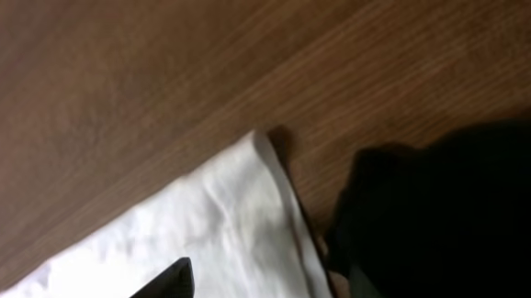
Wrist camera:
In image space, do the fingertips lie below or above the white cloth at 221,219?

Below.

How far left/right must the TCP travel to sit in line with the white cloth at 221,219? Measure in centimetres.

Left: 2.4 cm.

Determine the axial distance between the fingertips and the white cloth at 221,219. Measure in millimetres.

Approx. 32 mm.

